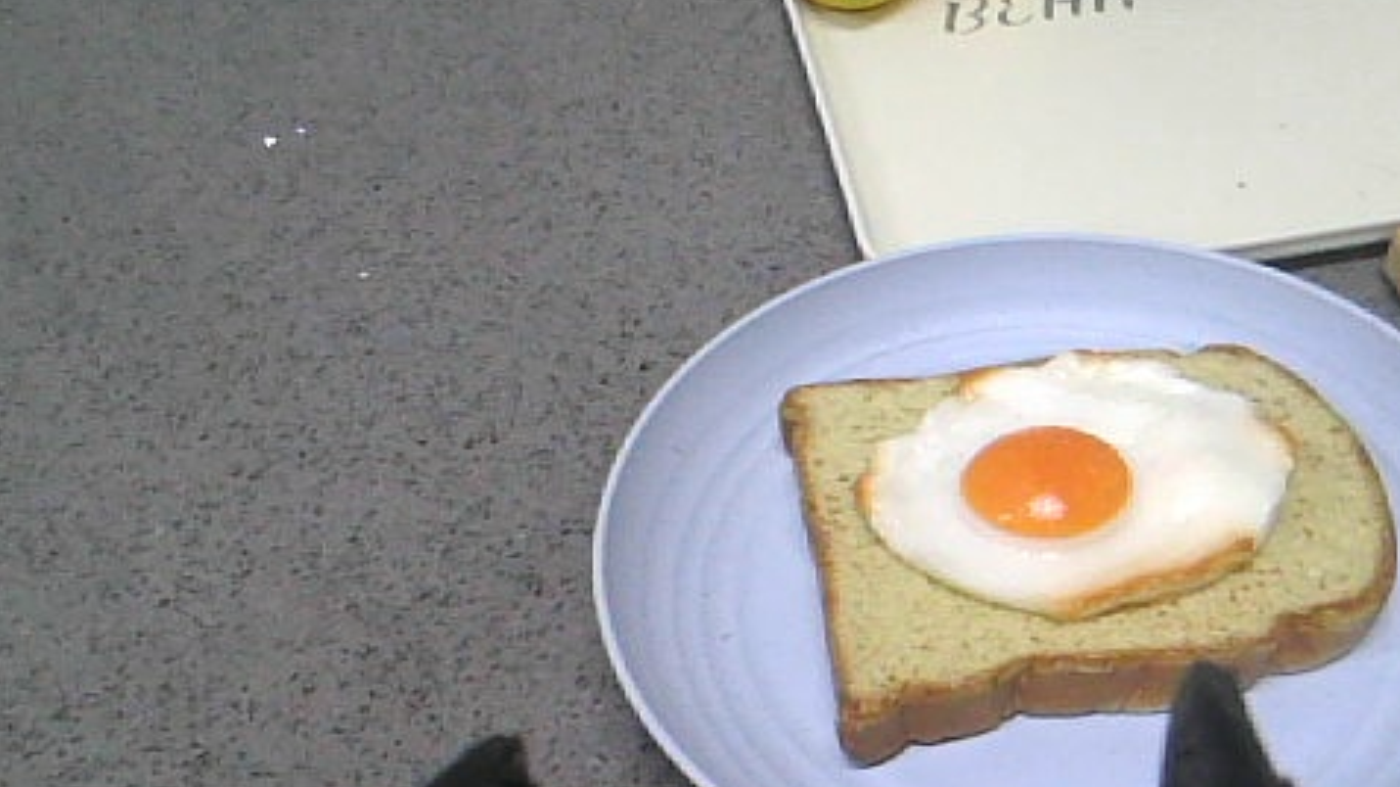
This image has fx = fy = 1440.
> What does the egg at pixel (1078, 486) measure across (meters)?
To grasp the egg at pixel (1078, 486), the gripper must open about 0.104 m.
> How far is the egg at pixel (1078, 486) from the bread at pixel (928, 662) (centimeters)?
distance from the egg at pixel (1078, 486) to the bread at pixel (928, 662) is roughly 5.7 cm
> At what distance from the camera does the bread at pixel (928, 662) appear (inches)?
The estimated depth of the bread at pixel (928, 662) from the camera is 12.8 in.
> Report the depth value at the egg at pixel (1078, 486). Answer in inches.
The egg at pixel (1078, 486) sits 13.5 in from the camera.
